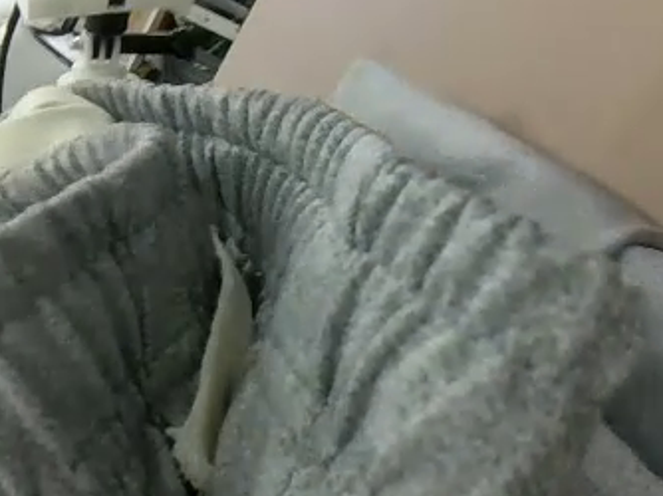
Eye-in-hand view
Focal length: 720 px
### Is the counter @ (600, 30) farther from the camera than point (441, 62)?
No

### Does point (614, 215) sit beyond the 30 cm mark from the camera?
No

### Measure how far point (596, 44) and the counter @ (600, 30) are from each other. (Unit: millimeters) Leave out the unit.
5

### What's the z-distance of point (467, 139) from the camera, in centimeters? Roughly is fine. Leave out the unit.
22

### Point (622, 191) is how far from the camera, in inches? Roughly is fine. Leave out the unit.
7

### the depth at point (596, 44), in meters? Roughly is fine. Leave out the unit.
0.21

